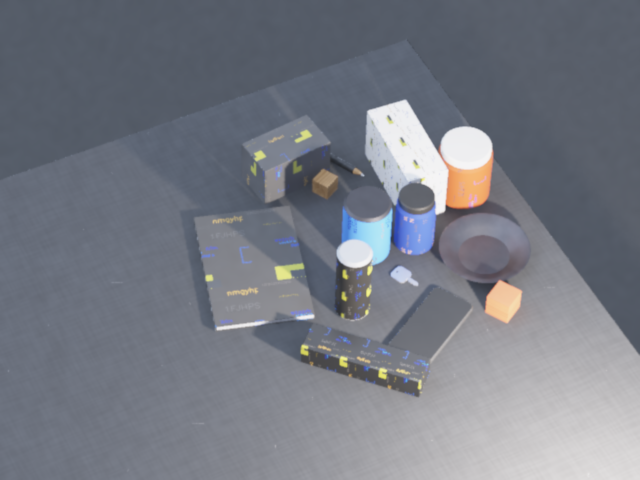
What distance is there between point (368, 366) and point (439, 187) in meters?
0.351

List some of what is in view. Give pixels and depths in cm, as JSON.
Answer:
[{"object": "block", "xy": [325, 184], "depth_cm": 384.3}, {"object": "book", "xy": [253, 268], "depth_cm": 375.3}]

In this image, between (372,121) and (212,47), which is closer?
(372,121)

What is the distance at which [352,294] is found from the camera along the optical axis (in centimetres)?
365.1

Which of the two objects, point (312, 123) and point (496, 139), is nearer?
point (312, 123)

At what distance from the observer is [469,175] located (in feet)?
12.422

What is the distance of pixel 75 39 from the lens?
501.0cm

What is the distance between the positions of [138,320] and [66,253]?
0.176m

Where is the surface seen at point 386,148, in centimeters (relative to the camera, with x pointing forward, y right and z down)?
(381.2, 10.4, -14.3)

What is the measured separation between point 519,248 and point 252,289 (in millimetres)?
421

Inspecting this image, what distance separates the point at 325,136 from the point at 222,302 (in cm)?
33.1

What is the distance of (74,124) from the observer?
15.930 feet

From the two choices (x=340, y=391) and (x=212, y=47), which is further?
(x=212, y=47)

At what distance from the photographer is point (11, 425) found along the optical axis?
356.3 centimetres

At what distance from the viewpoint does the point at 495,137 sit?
191.18 inches

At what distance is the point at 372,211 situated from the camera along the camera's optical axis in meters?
3.700

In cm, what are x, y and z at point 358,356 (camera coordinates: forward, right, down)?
(361.0, 5.7, 17.2)

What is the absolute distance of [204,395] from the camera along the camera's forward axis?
360.5 cm
